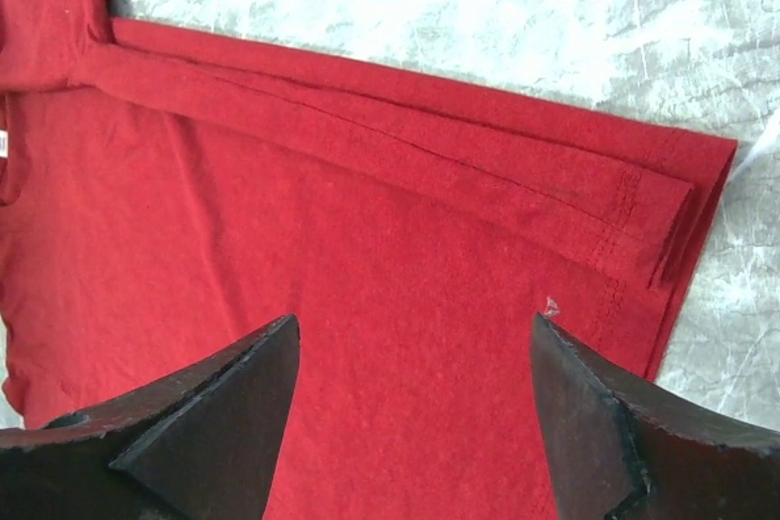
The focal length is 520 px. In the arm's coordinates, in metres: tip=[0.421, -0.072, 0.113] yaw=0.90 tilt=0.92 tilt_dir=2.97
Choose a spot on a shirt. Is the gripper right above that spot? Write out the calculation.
Shirt: at (328, 280)
Where the gripper would land: (536, 286)
Error right in the picture ≈ -0.124 m
Error up in the picture ≈ -0.006 m
Picture right, in the arm's axes = (cos(yaw), sin(yaw)) = (cos(0.90), sin(0.90)) = (0.622, 0.783)
Picture up, in the arm's axes = (-sin(yaw), cos(yaw)) = (-0.783, 0.622)
Move = error right · picture right + error up · picture up = -0.124 · (0.622, 0.783) + (-0.006) · (-0.783, 0.622) = (-0.072, -0.101) m
New position = tip + move = (0.421, -0.072) + (-0.072, -0.101) = (0.349, -0.173) m
Length of the move = √((-0.072)² + (-0.101)²) = 0.124 m
Lined up (within 0.02 m)? 0.124 ≥ 0.02, so no
